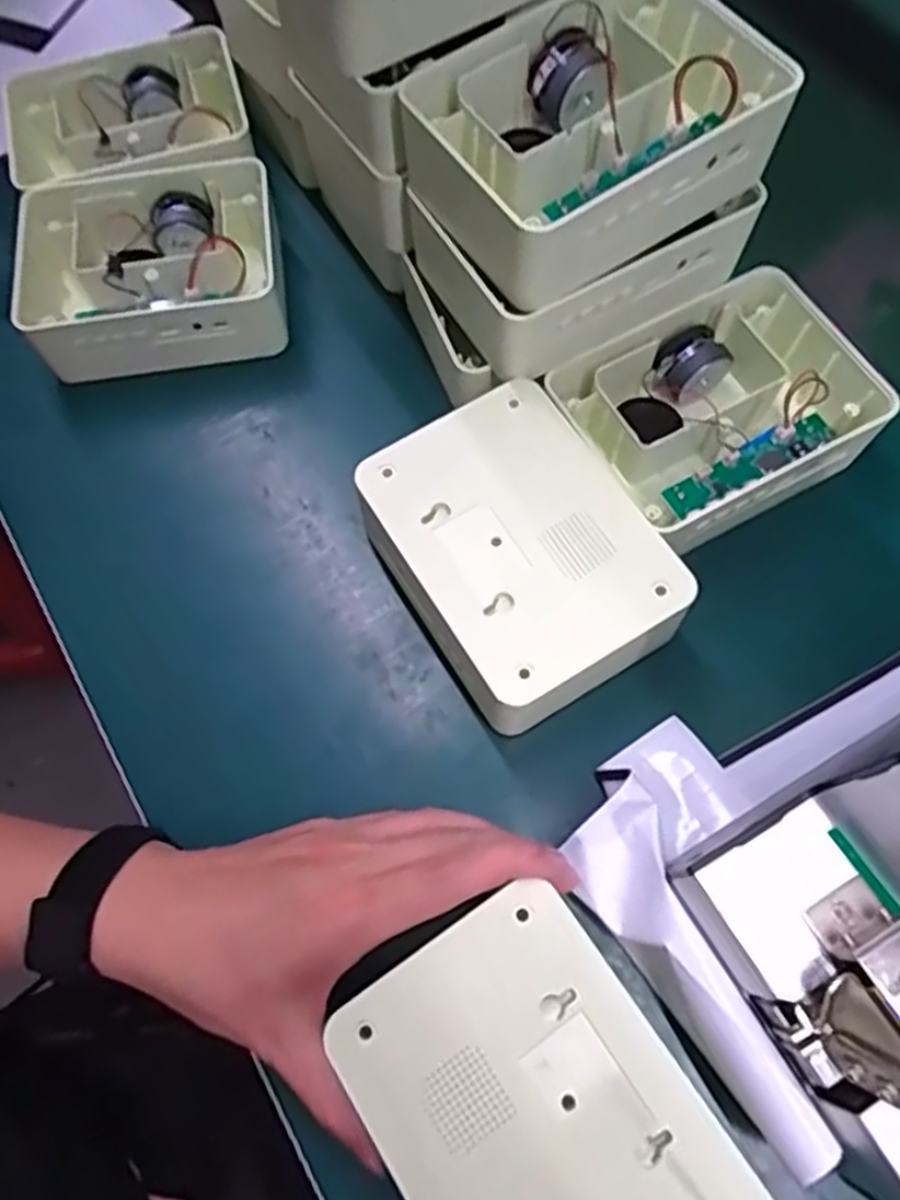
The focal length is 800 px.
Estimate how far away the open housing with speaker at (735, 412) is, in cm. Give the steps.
Endpoints: (612, 469), (851, 341)
Real size ≈ 13.8 cm
Size in pixels = √((851 - 612)² + (469 - 341)²) = 271 px
Depth = focal length · real size / size in pixels = 800 · 13.8 / 271 = 40.7 cm
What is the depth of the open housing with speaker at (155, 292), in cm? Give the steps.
Endpoints: (10, 300), (282, 260)
Real size ≈ 16.2 cm
Size in pixels = √((282 - 10)² + (300 - 260)²) = 275 px
Depth = focal length · real size / size in pixels = 800 · 16.2 / 275 = 47.1 cm
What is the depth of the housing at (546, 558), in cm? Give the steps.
Endpoints: (440, 417), (609, 677)
Real size ≈ 14.8 cm
Size in pixels = √((609 - 440)² + (677 - 417)²) = 310 px
Depth = focal length · real size / size in pixels = 800 · 14.8 / 310 = 38.2 cm
